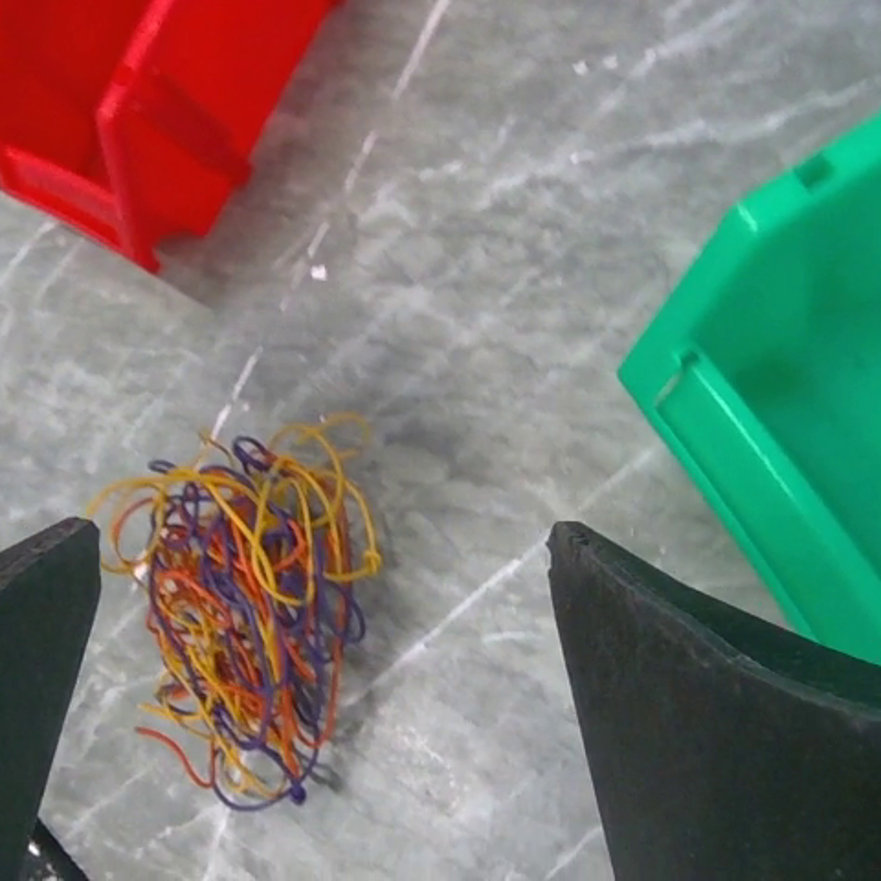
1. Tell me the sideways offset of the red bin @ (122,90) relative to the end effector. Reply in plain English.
Laterally, the red bin @ (122,90) lies away from the gripper tips by 0.075 metres to the left.
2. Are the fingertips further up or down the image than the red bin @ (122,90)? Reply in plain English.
In the image, the fingertips appear further down.
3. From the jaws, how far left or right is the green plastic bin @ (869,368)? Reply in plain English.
The lateral offset of the green plastic bin @ (869,368) from the gripper fingertips is 0.151 metres to the right.
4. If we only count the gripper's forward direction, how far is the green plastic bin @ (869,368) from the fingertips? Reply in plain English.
For the fingertips to be even with the green plastic bin @ (869,368), the arm must advance 0.077 metres.
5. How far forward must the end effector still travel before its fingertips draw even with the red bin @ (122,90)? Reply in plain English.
The approach depth from the fingertips to the red bin @ (122,90) is about 0.191 metres.
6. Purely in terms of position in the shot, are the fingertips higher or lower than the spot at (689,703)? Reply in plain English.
In the shot, the fingertips appear higher than the spot at (689,703).
